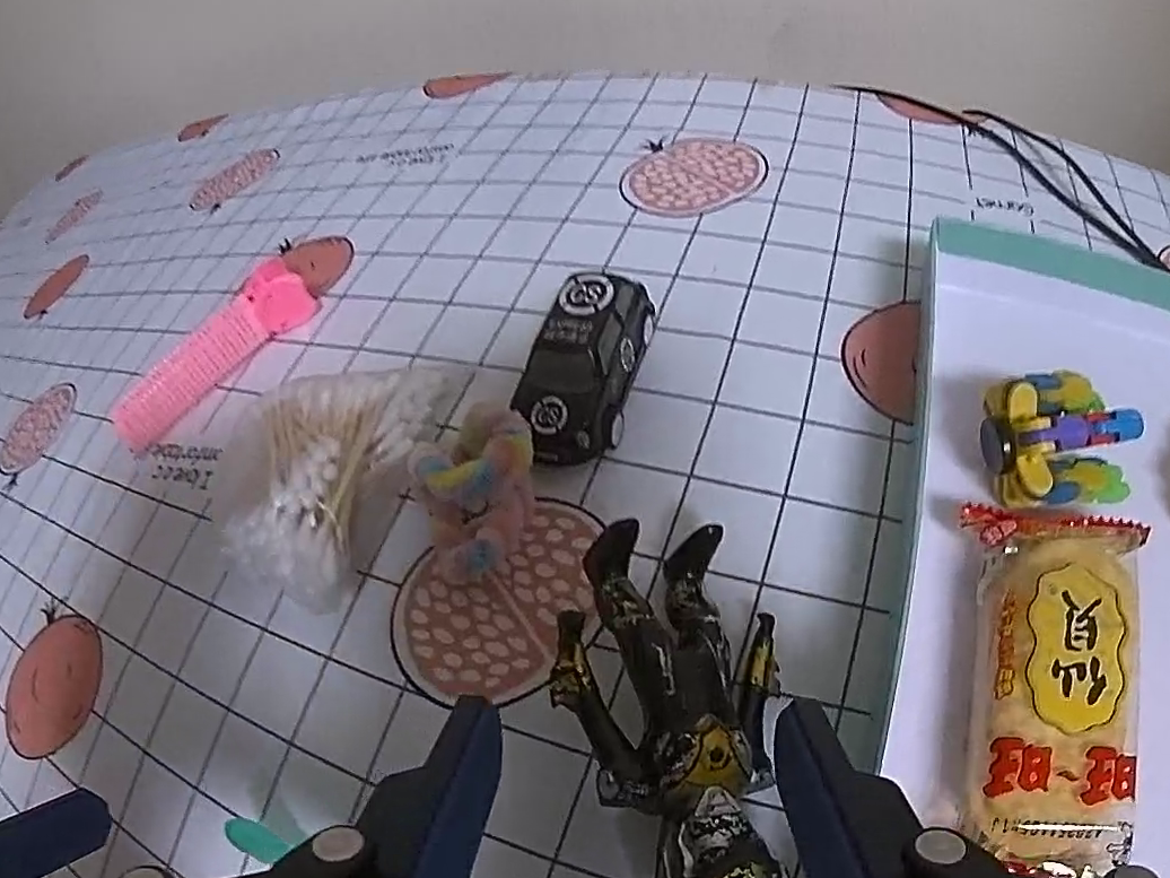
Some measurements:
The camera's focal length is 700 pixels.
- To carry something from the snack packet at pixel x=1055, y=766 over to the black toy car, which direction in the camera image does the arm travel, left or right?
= left
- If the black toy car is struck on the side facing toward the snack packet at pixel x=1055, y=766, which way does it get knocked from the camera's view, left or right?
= left
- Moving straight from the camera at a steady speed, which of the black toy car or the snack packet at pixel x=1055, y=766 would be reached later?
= the black toy car
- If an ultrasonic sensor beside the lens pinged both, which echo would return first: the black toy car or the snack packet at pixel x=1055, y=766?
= the snack packet
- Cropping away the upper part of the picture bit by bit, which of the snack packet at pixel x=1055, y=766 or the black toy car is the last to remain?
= the snack packet
